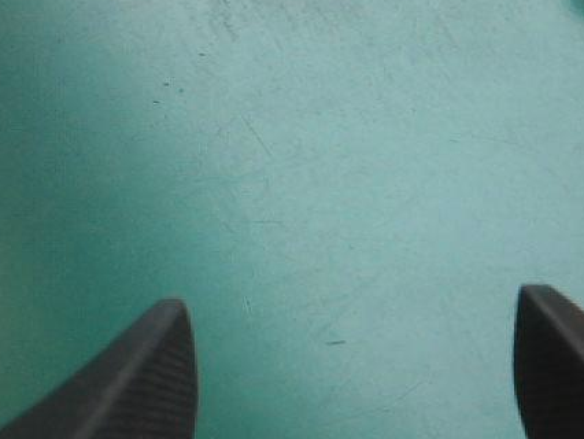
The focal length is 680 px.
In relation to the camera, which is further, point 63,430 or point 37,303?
point 37,303

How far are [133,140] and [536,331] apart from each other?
0.340m

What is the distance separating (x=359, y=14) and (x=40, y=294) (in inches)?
9.99

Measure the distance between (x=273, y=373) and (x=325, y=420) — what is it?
3.5cm

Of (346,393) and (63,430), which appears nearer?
(63,430)

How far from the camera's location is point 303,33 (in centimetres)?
43.1

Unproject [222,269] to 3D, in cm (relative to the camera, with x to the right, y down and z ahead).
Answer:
(-3.8, 2.7, 38.1)

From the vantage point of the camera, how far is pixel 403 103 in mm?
409

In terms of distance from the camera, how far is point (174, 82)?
0.423m

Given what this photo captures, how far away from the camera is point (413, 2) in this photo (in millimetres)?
434

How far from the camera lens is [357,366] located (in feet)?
1.174

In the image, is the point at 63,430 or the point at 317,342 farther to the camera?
the point at 317,342

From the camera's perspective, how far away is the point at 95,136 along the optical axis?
0.414 meters

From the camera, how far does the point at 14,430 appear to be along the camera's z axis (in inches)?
3.31

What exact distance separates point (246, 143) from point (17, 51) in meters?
0.160

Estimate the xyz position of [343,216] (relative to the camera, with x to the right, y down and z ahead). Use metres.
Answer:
(0.029, -0.002, 0.386)

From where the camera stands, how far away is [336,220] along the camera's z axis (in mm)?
386

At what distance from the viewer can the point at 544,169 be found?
0.388 metres

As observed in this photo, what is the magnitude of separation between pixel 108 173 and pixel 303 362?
158 millimetres

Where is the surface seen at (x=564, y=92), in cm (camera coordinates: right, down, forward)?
(16.8, -7.8, 40.5)

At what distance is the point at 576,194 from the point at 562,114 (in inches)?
2.07
